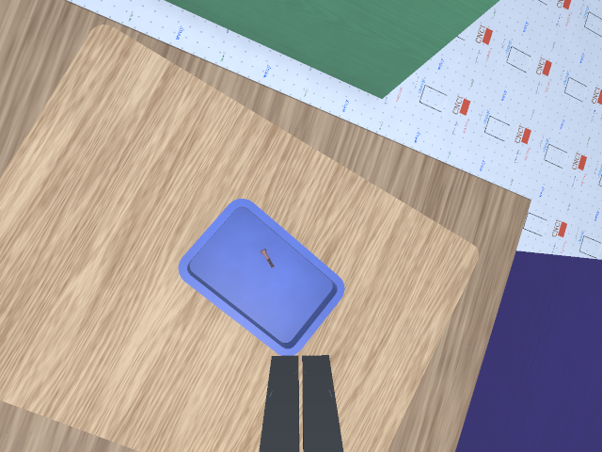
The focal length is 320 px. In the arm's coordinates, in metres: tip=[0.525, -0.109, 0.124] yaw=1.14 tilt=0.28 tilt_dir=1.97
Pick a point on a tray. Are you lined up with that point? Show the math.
Tray: at (258, 286)
Going straight down, the gripper lands at: (258, 276)
Gap right in the picture ≈ 0.000 m
Gap up in the picture ≈ -0.008 m
Picture right, in the arm's axes = (cos(yaw), sin(yaw)) = (cos(1.14), sin(1.14)) = (0.418, 0.909)
Picture up, in the arm's axes = (-sin(yaw), cos(yaw)) = (-0.909, 0.418)
Move = gap right × picture right + gap up × picture up = 0.000 × (0.418, 0.909) + (-0.008) × (-0.909, 0.418) = (0.007, -0.003) m
Goal = tip + move = (0.525, -0.109) + (0.007, -0.003) = (0.532, -0.112) m
Length of the move = √(0.007² + (-0.003)²) = 0.008 m
Lined up (within 0.02 m)? 0.008 < 0.02, so yes
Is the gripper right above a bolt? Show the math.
Bolt: at (267, 257)
Going straight down, the gripper lands at: (258, 276)
Gap right in the picture ≈ 0.008 m
Gap up in the picture ≈ 0.017 m
Picture right, in the arm's axes = (cos(yaw), sin(yaw)) = (cos(1.14), sin(1.14)) = (0.418, 0.909)
Picture up, in the arm's axes = (-sin(yaw), cos(yaw)) = (-0.909, 0.418)
Move = gap right × picture right + gap up × picture up = 0.008 × (0.418, 0.909) + 0.017 × (-0.909, 0.418) = (-0.012, 0.014) m
Goal = tip + move = (0.525, -0.109) + (-0.012, 0.014) = (0.513, -0.095) m
Length of the move = √((-0.012)² + 0.014²) = 0.018 m
Lined up (within 0.02 m)? 0.018 < 0.02, so yes
